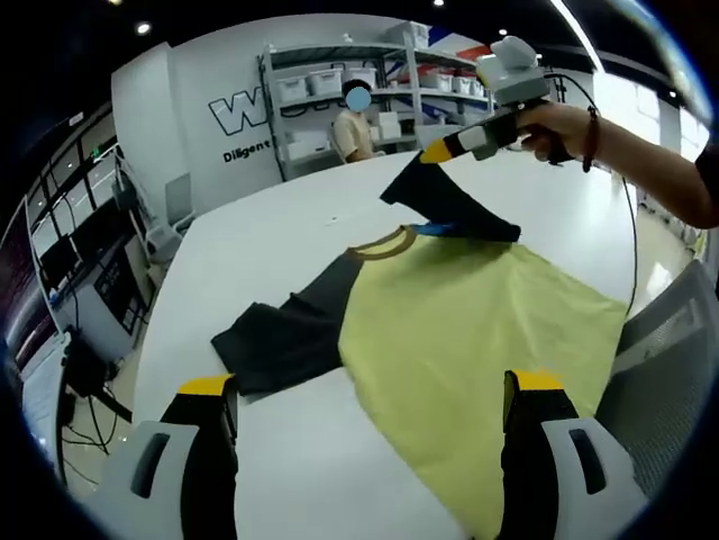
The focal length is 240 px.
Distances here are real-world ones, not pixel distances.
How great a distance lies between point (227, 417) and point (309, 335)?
0.205 meters

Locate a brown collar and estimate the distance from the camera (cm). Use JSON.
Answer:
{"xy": [384, 241], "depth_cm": 43.1}

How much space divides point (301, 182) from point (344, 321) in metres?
0.804

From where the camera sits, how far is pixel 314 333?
276 millimetres

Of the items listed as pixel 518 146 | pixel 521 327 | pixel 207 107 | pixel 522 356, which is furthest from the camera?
pixel 207 107

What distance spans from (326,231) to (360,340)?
0.301 m

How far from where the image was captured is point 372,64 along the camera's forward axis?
2.229m

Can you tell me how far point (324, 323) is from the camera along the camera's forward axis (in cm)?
28.7

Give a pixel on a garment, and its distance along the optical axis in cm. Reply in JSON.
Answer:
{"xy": [449, 336], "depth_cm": 24.9}

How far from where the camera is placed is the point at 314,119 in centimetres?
229.7

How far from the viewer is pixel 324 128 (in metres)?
2.405

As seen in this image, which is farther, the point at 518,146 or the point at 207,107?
the point at 207,107

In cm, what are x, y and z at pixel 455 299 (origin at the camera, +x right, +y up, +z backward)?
(11.7, -3.8, -29.2)

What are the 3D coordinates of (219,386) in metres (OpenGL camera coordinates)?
(-0.063, -0.051, -0.081)

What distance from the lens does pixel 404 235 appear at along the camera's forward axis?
0.436m

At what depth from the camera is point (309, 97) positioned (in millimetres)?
1628

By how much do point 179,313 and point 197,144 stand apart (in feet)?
7.922

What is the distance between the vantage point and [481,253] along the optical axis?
358mm

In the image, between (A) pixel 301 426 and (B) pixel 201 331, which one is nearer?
(A) pixel 301 426
